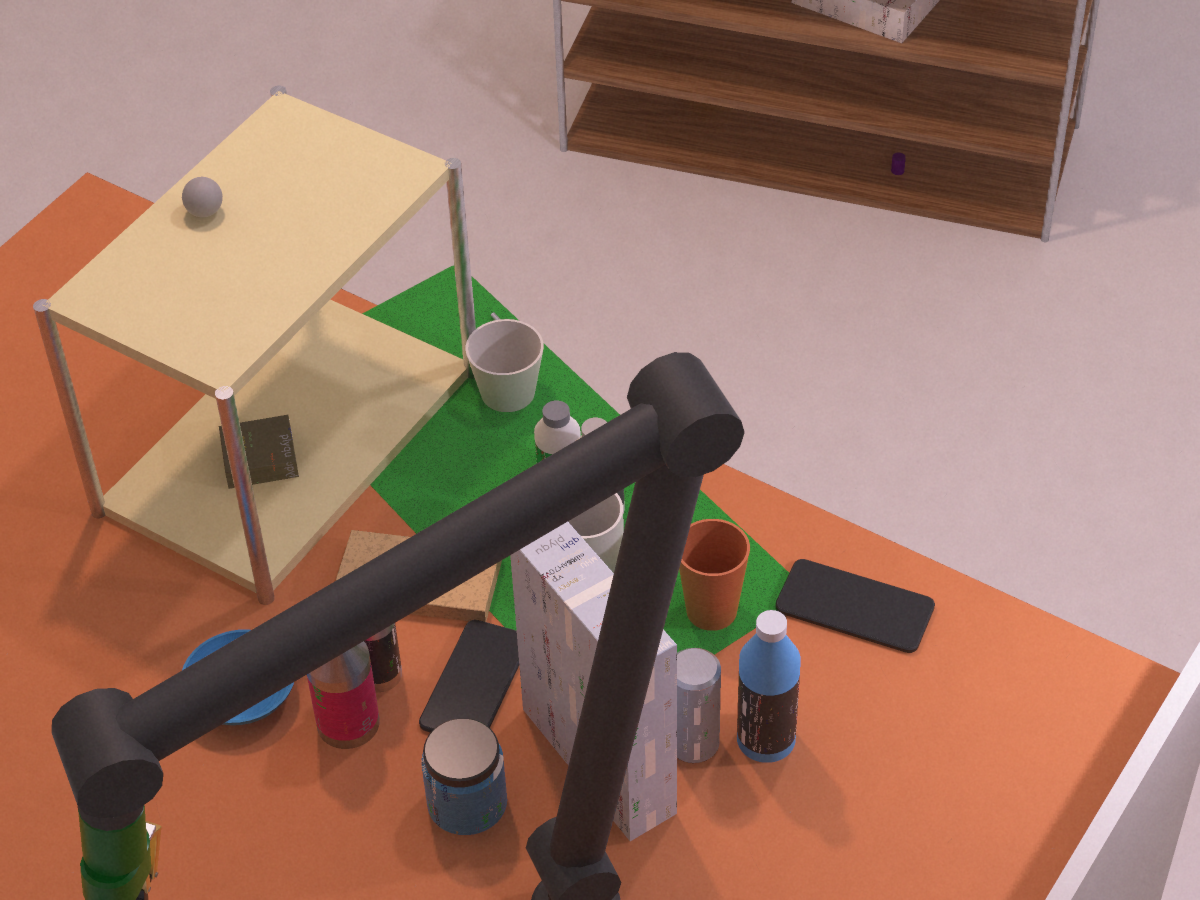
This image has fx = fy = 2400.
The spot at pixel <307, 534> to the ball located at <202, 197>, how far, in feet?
1.3
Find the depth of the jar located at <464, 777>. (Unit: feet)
7.7
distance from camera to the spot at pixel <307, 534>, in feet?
8.7
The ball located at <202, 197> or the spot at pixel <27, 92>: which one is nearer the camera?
ball located at <202, 197>
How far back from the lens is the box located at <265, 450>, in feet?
8.9
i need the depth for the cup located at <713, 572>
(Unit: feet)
8.5
